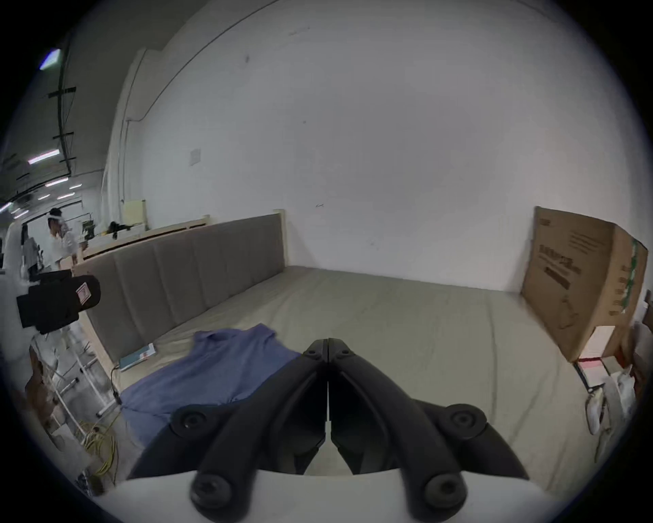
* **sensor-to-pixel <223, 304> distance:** 0.79 m.
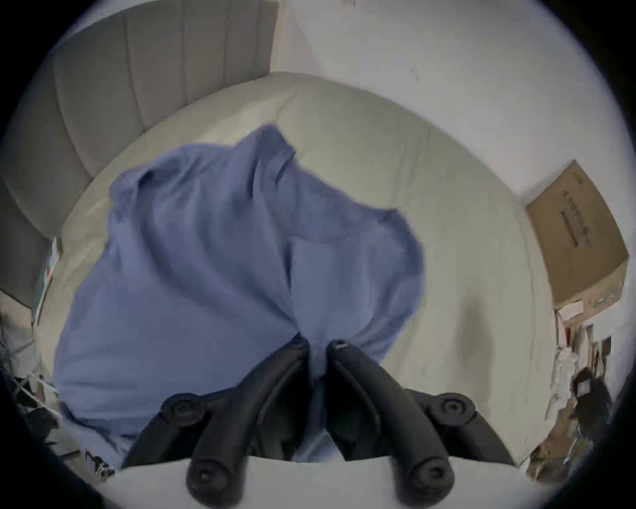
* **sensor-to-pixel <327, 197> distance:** 0.23 m.
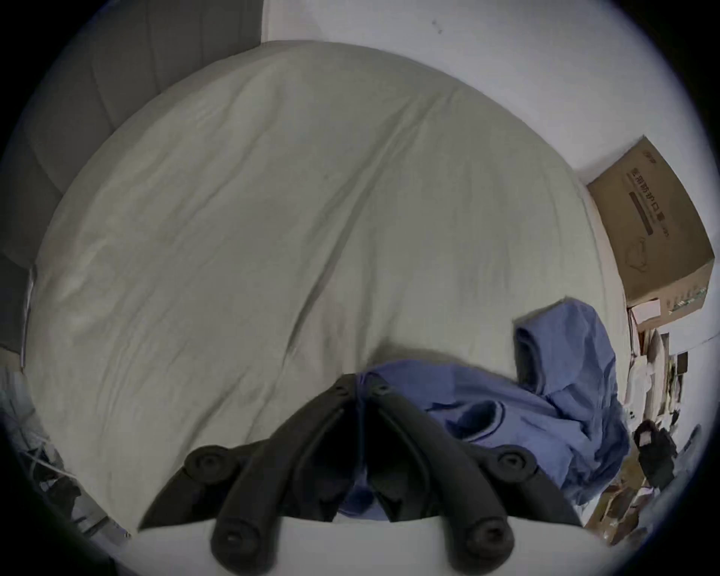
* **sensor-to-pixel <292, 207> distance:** 0.14 m.
